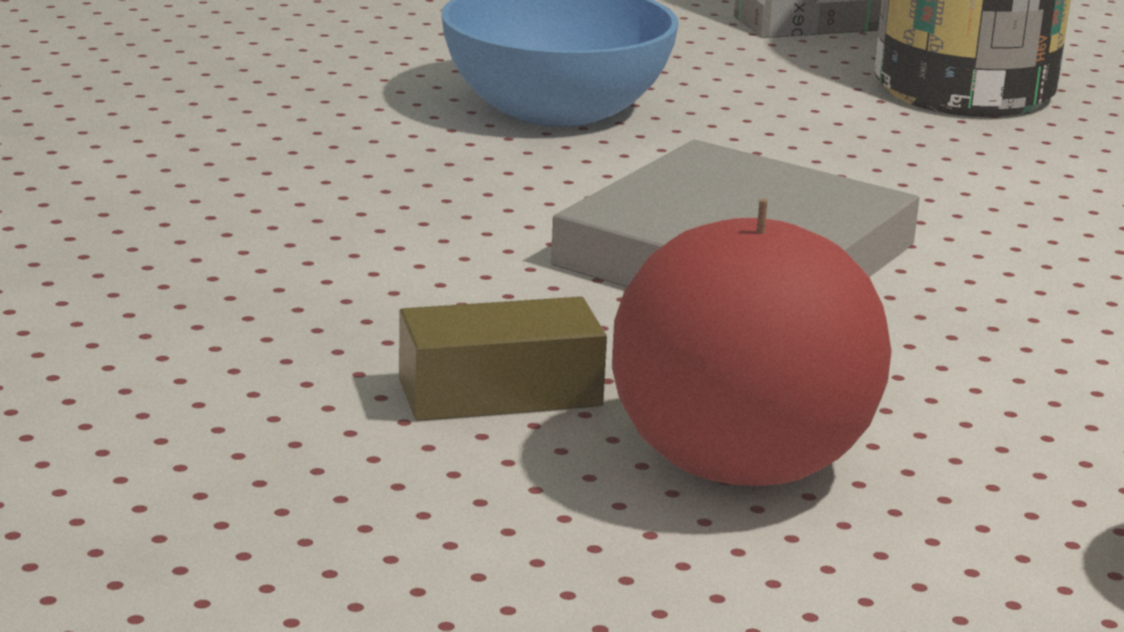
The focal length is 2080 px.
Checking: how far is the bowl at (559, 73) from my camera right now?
That's 86.6 centimetres.
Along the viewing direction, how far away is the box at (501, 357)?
Looks like 64.9 centimetres.
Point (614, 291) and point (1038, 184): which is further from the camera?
Probably point (1038, 184).
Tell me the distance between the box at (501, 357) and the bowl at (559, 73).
It's about 24.6 centimetres.
